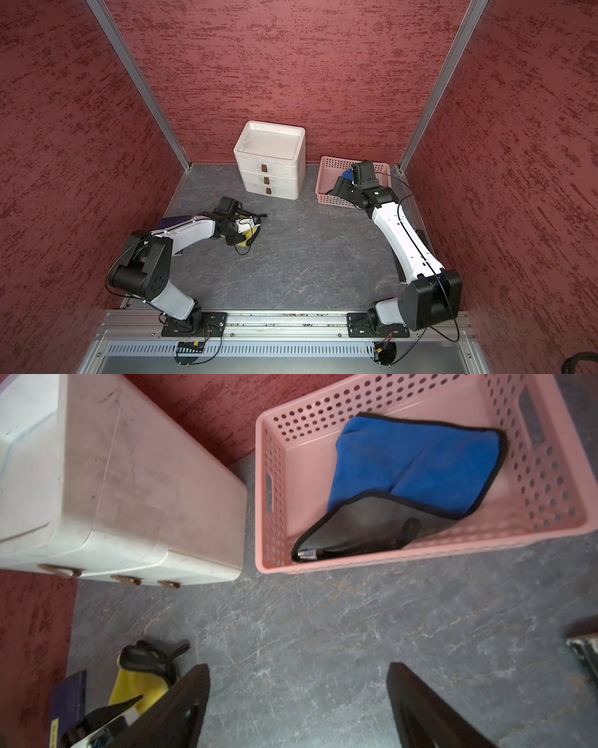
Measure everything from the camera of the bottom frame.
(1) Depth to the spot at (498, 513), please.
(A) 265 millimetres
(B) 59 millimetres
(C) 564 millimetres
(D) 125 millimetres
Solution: (A)
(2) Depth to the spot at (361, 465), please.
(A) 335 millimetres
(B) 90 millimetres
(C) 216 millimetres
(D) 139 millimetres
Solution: (A)
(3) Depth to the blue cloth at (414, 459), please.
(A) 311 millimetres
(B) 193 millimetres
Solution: (A)
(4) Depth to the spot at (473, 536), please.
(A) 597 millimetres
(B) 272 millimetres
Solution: (B)
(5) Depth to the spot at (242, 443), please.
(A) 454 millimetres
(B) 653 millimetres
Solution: (A)
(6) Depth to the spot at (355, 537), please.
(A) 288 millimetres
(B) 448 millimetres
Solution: (A)
